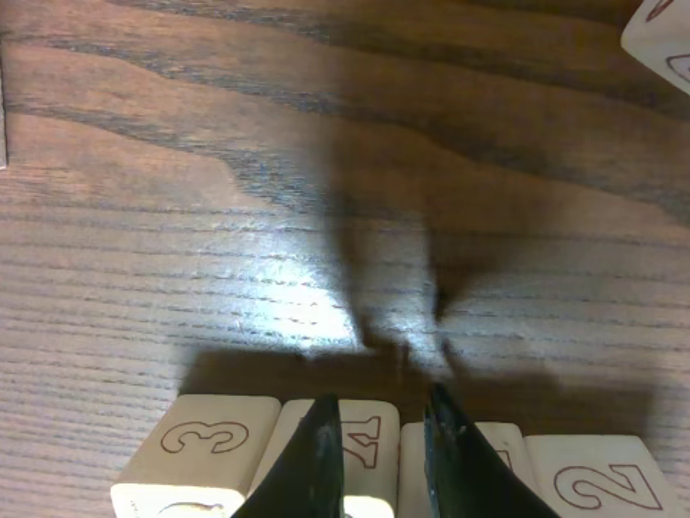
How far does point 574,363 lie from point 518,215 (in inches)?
1.55

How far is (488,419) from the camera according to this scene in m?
0.116

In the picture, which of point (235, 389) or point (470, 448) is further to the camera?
point (235, 389)

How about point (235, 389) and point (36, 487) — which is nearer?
point (235, 389)

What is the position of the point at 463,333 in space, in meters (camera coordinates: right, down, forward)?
(0.028, 0.018, 0.109)

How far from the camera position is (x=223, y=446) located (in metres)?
0.106

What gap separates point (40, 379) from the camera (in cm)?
13.2

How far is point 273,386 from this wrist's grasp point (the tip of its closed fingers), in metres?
0.036

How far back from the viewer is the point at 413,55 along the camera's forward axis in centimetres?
9.1

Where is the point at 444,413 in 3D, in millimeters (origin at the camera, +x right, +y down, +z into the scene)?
(17, 26, 78)

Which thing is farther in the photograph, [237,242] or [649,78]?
[237,242]

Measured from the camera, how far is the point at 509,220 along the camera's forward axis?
0.099 m

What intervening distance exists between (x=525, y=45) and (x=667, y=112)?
3.1 centimetres

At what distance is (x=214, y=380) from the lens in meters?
0.124

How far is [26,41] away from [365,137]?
7.4 centimetres

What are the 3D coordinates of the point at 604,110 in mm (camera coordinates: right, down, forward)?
(51, -29, 89)

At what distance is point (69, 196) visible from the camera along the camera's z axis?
0.112m

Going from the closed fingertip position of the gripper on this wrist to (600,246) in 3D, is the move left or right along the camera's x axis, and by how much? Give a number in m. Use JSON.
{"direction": "right", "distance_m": 0.050}

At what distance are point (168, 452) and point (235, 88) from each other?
3.20 inches

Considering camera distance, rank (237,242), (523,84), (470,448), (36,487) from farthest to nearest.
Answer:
(36,487) → (237,242) → (523,84) → (470,448)

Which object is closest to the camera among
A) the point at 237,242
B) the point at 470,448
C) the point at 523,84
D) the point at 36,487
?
the point at 470,448

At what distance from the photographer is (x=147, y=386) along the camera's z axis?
0.127 meters

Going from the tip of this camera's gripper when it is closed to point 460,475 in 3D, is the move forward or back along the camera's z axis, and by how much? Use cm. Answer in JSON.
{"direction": "back", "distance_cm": 3.3}

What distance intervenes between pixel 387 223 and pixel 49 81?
0.079m

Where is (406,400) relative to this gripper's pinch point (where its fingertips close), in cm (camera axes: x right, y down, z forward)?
(1.0, 0.1, 2.3)

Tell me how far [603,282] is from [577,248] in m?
0.010

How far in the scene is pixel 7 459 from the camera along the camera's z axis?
0.144 meters
